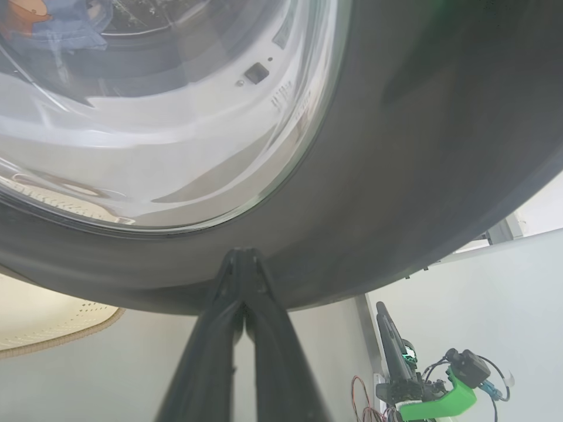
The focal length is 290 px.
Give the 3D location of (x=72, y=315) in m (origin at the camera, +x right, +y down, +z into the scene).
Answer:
(-0.364, 0.184, 0.462)

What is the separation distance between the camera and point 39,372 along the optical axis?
1.300 feet

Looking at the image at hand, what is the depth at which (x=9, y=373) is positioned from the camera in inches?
14.44

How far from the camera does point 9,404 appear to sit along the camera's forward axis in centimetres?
35.4

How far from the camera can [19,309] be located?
0.409 metres

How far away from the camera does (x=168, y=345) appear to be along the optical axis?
0.580 metres

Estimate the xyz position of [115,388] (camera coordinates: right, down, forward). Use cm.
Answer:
(-29.1, 31.4, 47.3)

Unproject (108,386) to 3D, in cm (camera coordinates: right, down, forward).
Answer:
(-30.0, 30.7, 46.5)

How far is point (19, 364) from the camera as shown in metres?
0.380

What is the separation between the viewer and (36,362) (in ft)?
1.304

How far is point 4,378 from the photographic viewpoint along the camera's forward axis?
1.181 ft

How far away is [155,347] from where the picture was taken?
56.0 centimetres
